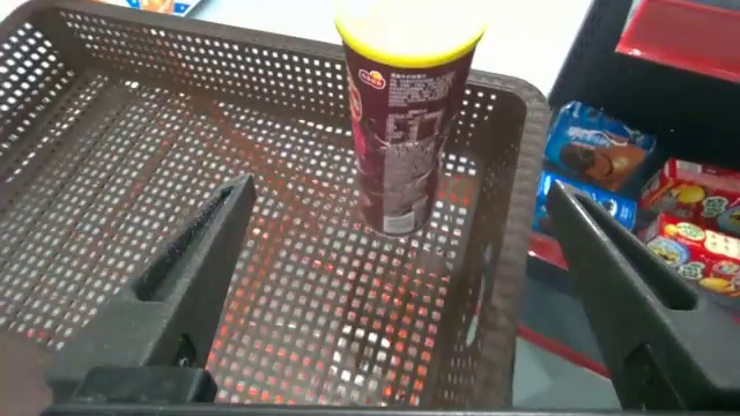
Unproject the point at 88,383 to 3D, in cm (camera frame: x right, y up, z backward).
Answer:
(-4.7, -2.9, -6.4)

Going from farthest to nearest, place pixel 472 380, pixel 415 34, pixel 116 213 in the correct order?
1. pixel 116 213
2. pixel 472 380
3. pixel 415 34

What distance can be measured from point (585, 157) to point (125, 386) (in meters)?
0.690

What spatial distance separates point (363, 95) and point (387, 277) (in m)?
0.179

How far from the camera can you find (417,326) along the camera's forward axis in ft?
1.035

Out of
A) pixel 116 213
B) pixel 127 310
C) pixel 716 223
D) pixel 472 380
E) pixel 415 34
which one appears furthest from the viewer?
pixel 716 223

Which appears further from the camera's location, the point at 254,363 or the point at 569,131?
the point at 569,131

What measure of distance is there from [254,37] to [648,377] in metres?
0.385

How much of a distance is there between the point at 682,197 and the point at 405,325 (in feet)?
1.693

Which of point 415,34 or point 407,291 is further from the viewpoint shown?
point 407,291

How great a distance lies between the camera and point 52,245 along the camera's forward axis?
36.5cm

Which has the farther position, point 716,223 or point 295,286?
point 716,223

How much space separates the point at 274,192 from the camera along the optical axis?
382 mm

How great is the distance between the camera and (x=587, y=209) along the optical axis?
0.365ft

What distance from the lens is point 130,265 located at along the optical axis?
0.351 metres

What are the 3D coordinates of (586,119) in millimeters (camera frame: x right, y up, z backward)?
(344, 148, -603)

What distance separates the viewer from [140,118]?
1.399 ft

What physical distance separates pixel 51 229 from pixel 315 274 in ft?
0.882

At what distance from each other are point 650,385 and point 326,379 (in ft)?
0.844

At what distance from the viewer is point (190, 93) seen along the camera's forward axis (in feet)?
1.429

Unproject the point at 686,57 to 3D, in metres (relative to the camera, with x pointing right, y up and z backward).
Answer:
(0.244, 0.120, -0.293)

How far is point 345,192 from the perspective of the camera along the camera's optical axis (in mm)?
379

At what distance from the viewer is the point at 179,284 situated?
84 millimetres
